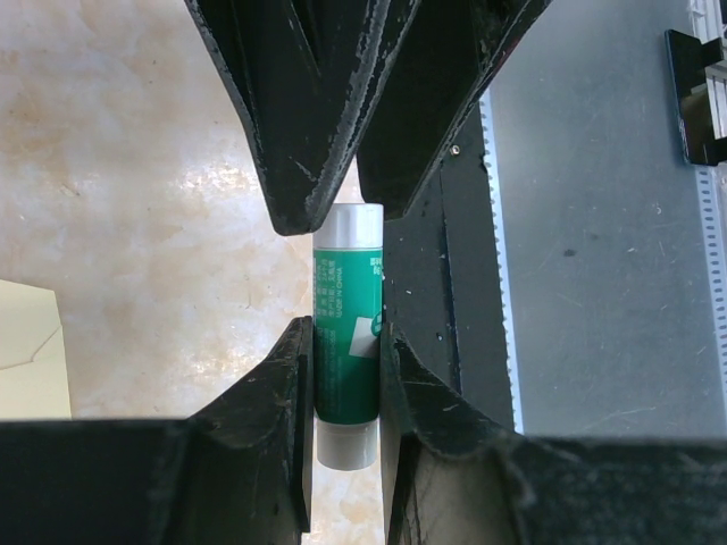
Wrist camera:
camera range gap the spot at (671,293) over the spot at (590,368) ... 87 millimeters.
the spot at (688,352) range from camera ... 558 millimeters.
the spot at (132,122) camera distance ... 278 millimeters.
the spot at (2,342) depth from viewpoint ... 234 millimeters.
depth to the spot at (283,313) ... 316 millimeters.
